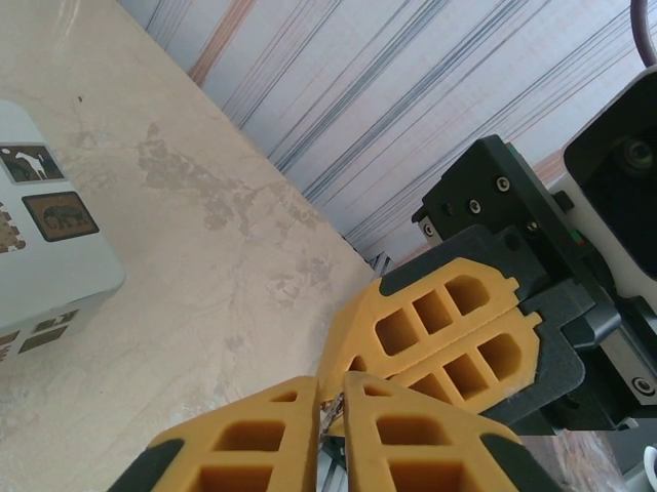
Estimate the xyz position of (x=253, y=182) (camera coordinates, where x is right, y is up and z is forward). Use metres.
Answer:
(-0.110, 0.093, 0.615)

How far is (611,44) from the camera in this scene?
20.68 inches

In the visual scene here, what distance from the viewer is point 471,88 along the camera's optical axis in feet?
1.970

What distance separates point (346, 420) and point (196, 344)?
359 millimetres

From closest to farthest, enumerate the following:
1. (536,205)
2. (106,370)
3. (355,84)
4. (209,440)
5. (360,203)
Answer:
(209,440)
(536,205)
(106,370)
(355,84)
(360,203)

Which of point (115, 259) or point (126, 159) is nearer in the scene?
point (115, 259)

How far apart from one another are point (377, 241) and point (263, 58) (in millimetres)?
383

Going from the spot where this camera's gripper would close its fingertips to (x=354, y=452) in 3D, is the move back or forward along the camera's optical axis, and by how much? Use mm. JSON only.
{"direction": "back", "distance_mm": 34}

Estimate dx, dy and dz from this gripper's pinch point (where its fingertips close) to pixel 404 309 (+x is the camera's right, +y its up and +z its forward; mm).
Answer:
(22, 16, 19)

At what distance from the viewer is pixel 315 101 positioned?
2.239 ft

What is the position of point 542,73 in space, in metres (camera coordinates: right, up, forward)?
(0.310, 0.242, 0.563)

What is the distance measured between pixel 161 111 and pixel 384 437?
591 millimetres

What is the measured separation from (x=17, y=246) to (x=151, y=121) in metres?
0.327

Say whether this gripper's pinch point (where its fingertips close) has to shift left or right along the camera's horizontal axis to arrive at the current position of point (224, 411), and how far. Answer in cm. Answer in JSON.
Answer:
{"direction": "left", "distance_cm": 1.9}

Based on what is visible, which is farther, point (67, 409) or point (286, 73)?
point (286, 73)

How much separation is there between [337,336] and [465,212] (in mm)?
68

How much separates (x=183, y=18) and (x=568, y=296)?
2.524ft

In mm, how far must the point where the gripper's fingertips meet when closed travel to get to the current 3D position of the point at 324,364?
24

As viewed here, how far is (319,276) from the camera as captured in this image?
0.599 meters

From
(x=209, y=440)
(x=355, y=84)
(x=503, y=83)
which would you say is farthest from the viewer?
(x=355, y=84)

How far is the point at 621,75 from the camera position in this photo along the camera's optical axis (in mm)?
536

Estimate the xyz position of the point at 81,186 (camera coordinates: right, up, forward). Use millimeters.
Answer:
(-252, 60, 411)

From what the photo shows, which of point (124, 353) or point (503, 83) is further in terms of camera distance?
point (503, 83)

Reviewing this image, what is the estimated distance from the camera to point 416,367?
109 mm

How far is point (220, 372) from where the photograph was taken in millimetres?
401

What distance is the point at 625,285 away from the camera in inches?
4.99

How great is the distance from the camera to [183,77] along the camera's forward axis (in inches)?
25.37
